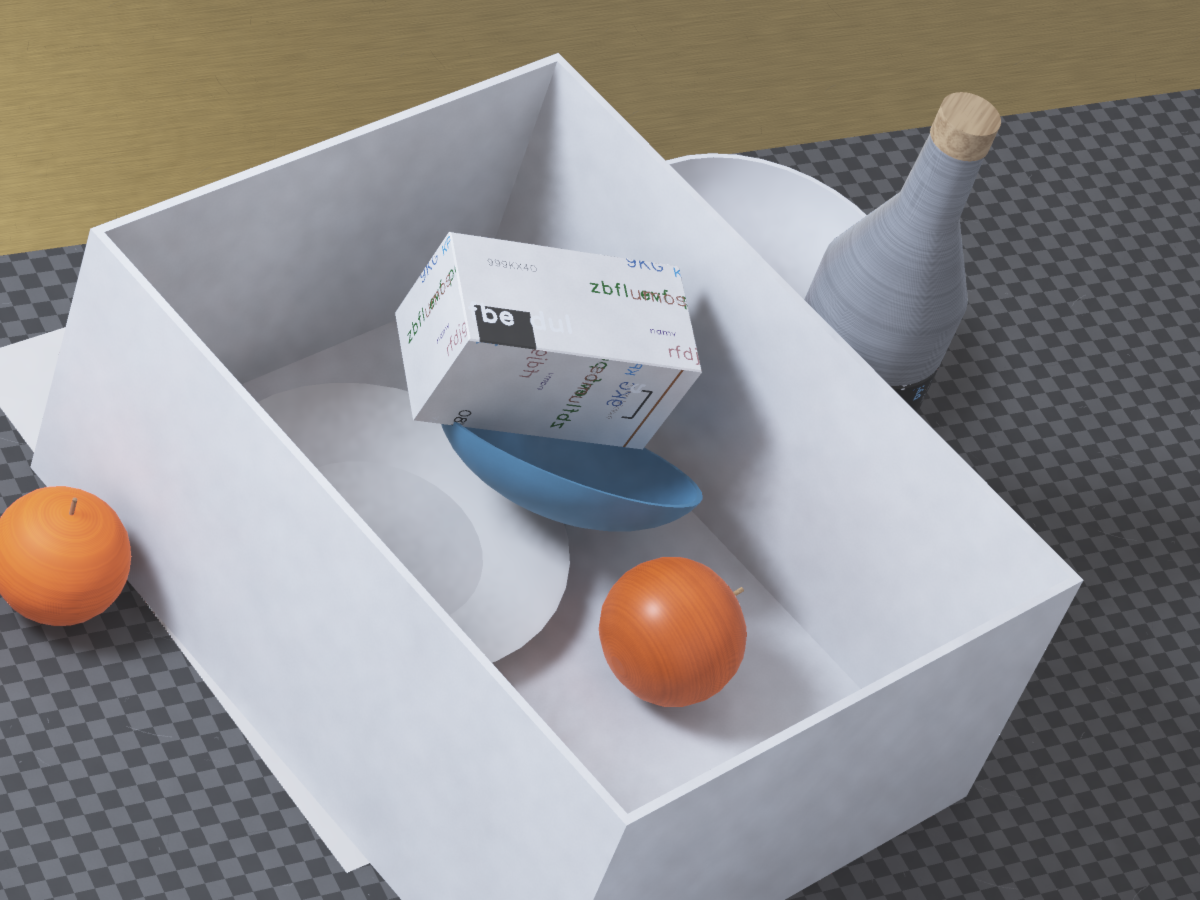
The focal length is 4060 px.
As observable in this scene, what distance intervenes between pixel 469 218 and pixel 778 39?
169.0 centimetres

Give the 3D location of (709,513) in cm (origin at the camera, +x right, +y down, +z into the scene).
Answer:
(5.7, 3.3, 212.5)

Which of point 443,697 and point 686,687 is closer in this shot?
point 443,697

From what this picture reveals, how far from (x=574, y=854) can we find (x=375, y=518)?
0.323 m

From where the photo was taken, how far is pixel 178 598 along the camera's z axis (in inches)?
77.66

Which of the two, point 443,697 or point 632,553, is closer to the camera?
point 443,697

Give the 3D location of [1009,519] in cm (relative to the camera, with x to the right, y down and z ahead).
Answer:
(19.7, 3.3, 195.4)

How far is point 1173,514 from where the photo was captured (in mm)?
2239

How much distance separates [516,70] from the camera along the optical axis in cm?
207.8

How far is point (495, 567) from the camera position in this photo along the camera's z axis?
2.062m

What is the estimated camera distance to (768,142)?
3.696 metres

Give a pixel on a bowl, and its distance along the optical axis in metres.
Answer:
[585, 464], 2.111 metres

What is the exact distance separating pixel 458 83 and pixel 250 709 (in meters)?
1.738

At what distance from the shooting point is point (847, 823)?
1959 millimetres

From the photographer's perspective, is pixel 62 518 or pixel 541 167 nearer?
pixel 62 518

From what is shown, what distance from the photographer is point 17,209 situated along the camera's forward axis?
337.8 centimetres

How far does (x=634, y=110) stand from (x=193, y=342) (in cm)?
182.2

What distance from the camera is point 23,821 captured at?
188.7cm
